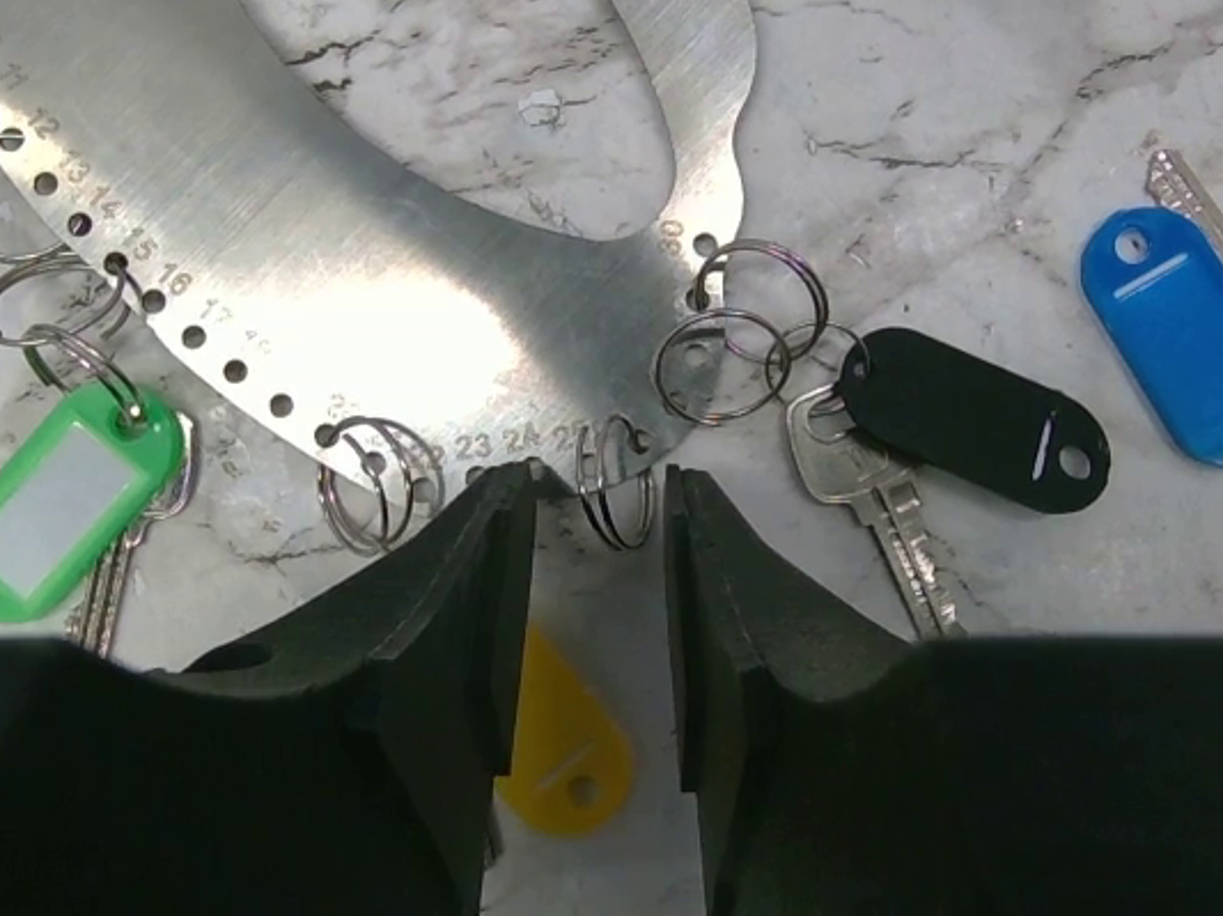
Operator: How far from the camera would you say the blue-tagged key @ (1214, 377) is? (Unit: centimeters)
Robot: 15.4
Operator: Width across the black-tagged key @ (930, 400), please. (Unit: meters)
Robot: 0.020
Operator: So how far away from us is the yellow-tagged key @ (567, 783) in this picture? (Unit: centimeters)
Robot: 15.5
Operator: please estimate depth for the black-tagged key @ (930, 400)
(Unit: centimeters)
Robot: 15.4
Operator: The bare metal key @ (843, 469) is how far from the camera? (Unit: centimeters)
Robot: 15.8
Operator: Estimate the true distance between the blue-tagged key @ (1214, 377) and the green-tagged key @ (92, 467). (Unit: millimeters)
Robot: 196
